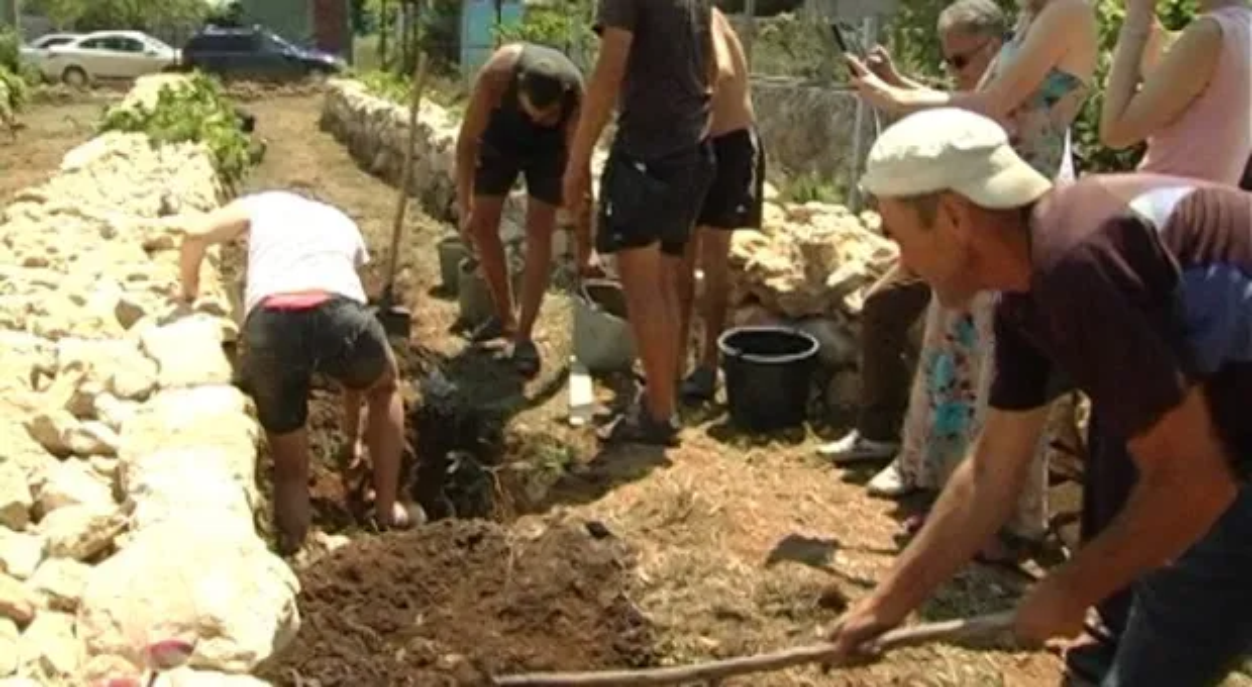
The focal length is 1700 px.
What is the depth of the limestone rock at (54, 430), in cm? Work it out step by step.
Opposite edges: (25, 423), (77, 423)
True size ≈ 13.3 cm
Apparent size = 77 − 25 = 52 px
Distance from the camera = focal length × true size / apparent size = 1700 × 13.3 / 52 = 434.8 cm
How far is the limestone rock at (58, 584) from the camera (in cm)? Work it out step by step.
Opposite edges: (25, 580), (80, 601)
True size ≈ 11.9 cm
Apparent size = √((80 − 25)² + (601 − 580)²) = 59 px
Distance from the camera = focal length × true size / apparent size = 1700 × 11.9 / 59 = 342.9 cm
